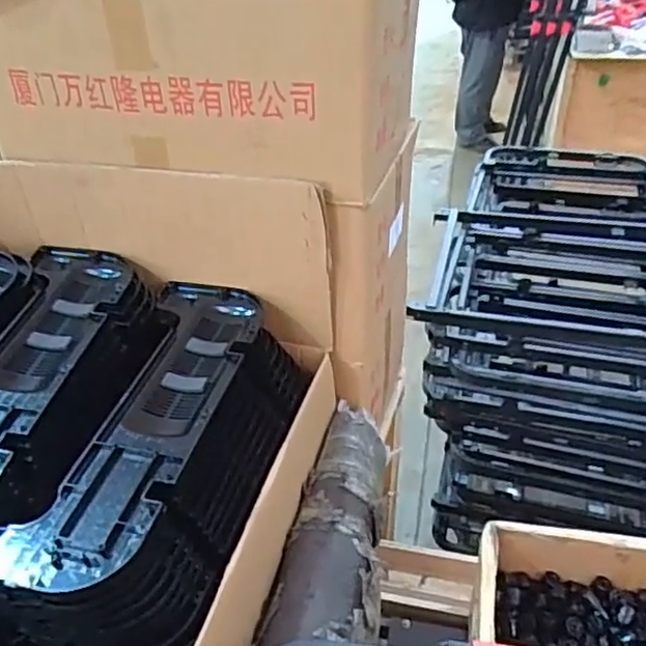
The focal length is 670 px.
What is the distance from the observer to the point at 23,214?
0.96 m

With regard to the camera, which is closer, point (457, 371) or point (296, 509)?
point (296, 509)

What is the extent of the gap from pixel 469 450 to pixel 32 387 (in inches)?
41.48

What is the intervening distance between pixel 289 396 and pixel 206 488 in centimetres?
22.2

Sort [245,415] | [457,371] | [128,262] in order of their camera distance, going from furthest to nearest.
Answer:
[457,371]
[128,262]
[245,415]

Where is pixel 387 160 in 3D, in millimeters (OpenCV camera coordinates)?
(86, -219, 907)

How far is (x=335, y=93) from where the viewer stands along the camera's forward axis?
0.76 metres

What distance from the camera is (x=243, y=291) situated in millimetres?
936

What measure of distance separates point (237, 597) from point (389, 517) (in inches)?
34.55

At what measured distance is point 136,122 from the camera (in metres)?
0.84

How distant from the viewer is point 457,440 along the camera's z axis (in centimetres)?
152.8

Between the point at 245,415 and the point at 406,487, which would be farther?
the point at 406,487

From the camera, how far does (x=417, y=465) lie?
79.27 inches

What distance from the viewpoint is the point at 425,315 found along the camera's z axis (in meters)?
1.41

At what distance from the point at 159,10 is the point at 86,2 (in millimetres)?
87

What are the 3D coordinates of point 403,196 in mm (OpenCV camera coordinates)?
(125, -196, 1048)

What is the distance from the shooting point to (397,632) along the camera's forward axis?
3.000 ft

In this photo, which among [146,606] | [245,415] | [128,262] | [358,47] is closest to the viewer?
[146,606]

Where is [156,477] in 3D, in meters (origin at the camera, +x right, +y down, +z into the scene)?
(-0.172, 0.160, 0.677)

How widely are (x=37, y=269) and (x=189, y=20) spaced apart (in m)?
0.41

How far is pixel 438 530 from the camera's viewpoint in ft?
5.28

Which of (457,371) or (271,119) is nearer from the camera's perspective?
(271,119)

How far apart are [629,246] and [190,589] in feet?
4.80
